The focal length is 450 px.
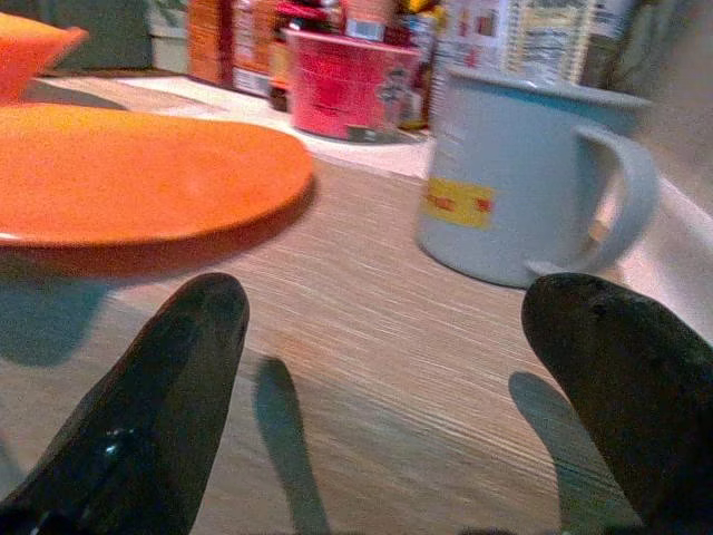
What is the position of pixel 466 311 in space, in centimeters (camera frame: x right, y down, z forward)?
(4.1, 1.9, 17.0)

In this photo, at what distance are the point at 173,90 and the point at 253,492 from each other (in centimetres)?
50.7

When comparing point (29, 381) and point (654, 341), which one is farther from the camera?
point (29, 381)

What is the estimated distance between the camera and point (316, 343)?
140mm

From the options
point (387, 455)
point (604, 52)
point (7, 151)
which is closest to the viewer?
point (387, 455)

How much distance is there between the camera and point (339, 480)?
138 mm

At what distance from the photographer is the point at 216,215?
181 mm

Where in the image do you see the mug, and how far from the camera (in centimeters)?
[524, 180], 17.1 centimeters

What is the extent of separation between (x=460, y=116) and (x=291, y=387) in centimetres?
12.2

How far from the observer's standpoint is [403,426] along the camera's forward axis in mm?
122

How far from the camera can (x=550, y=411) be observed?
0.127 meters

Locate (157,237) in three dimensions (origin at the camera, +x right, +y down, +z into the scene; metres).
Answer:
(-0.067, -0.008, 0.149)

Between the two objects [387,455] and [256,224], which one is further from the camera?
[256,224]

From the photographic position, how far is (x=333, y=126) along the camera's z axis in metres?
0.403

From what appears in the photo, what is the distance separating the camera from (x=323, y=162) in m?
0.330

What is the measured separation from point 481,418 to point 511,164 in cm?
9.6

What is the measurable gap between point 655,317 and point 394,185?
0.239 m

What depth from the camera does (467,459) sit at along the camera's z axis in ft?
0.385
